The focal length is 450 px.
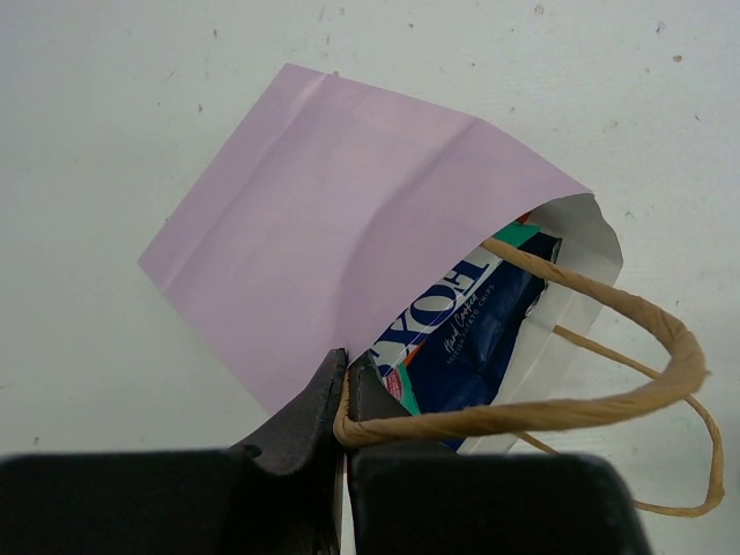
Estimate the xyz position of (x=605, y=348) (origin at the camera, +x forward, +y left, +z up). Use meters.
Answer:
(0.311, -0.158, -0.047)

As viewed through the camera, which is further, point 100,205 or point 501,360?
point 100,205

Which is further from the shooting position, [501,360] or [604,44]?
[604,44]

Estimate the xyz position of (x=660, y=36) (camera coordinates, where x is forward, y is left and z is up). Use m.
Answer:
(0.334, -0.212, 0.183)

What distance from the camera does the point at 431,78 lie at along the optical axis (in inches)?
13.33

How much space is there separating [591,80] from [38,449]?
0.488 metres

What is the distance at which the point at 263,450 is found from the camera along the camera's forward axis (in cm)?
7.2

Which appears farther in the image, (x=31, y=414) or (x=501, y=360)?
(x=31, y=414)

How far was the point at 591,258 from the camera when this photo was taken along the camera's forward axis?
0.699 ft

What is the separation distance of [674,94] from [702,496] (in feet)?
0.930

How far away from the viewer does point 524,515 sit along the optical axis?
31 mm

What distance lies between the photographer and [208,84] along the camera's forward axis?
1.140ft

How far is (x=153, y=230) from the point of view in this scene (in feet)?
1.105

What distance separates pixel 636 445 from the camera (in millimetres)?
303

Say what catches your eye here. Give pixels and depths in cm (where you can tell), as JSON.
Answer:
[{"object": "teal-green packet", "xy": [517, 235]}, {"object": "string handle", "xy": [648, 335]}, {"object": "dark blue packet", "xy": [463, 335], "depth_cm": 23.3}, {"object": "paper bag", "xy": [337, 208]}]

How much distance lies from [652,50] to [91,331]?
46.7cm

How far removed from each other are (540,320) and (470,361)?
41mm

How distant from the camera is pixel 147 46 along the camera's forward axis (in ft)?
1.160
